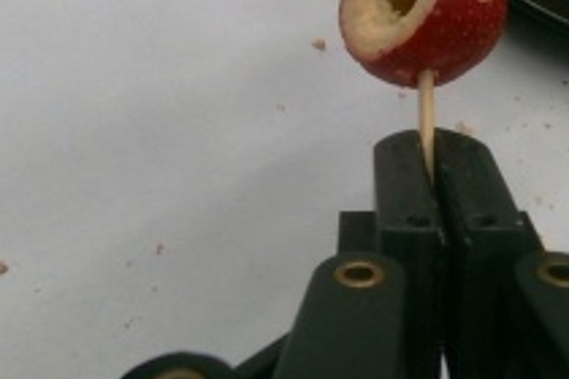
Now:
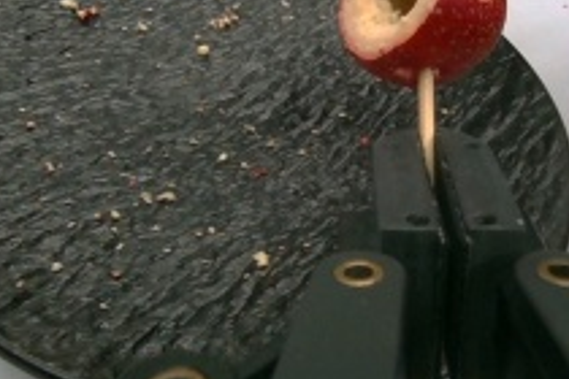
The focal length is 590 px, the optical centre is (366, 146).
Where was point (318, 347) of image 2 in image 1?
on the gripper
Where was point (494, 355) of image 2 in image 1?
on the gripper
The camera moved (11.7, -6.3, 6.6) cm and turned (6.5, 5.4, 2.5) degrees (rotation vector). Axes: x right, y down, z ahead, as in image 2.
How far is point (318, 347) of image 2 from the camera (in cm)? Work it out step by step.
In image 1: it moves with the camera, so can't triangulate
Depth ≈ 5.9 cm
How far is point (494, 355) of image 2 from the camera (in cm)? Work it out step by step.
In image 1: it moves with the camera, so can't triangulate
Depth ≈ 7.9 cm
